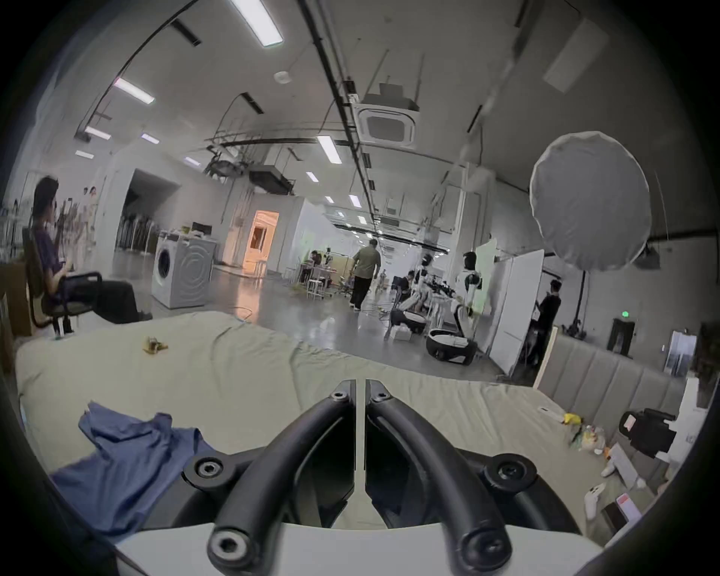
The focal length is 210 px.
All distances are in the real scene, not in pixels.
distance from the spot at pixel 188,286 to the spot at pixel 477,360?
Answer:
approximately 4.0 metres
Depth reading at the spot at pixel 188,286?
Answer:
approximately 1.9 metres
how far away is the spot at pixel 293,187 from the camera in this shot
Answer:
approximately 6.9 metres
